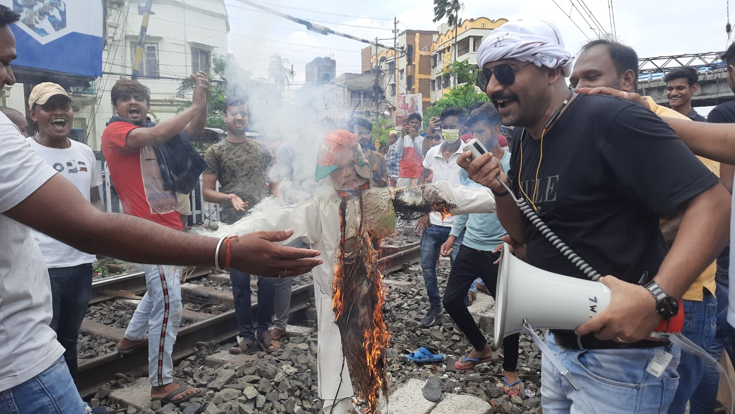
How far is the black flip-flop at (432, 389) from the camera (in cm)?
421.3
